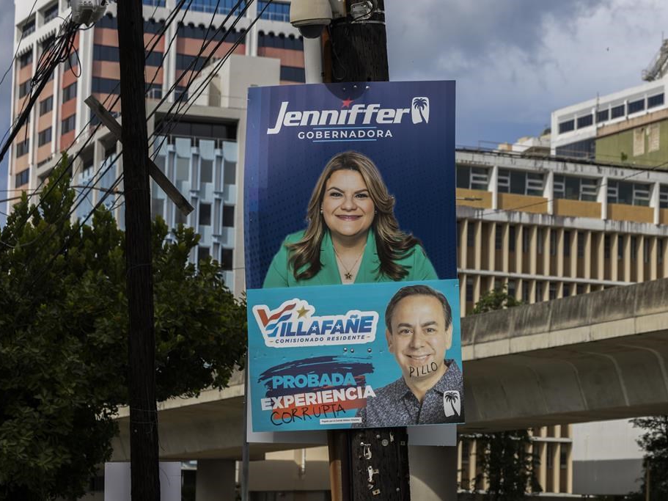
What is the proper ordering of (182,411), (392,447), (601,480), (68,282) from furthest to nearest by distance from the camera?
(601,480) > (182,411) > (68,282) > (392,447)

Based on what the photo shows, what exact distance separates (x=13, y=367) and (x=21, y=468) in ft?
5.64

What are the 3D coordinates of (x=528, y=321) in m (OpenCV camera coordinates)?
(4.22, 1.55, 31.40)

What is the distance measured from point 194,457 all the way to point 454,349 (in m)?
46.4

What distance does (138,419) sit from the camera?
1196 centimetres

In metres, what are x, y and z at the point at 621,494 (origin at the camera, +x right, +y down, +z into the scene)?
(12.50, 10.59, 62.77)

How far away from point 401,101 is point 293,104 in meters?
0.81

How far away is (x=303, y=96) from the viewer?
10713mm

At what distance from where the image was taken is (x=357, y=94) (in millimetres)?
10624

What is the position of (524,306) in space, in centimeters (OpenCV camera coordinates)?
(418, 122, 3165)

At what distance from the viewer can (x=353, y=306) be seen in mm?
10616

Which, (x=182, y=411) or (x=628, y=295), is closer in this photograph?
(x=628, y=295)

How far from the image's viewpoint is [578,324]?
29.3 metres

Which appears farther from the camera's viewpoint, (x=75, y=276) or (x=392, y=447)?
(x=75, y=276)

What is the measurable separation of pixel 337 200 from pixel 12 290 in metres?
16.3

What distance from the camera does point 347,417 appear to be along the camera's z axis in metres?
10.4

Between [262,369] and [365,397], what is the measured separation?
79cm

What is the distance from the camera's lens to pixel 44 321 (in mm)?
25674

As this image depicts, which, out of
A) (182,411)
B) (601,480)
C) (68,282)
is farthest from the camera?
(601,480)

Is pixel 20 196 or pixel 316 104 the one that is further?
pixel 20 196

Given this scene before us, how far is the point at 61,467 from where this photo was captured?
26329 mm

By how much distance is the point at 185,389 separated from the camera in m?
28.4

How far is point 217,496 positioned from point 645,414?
2877cm
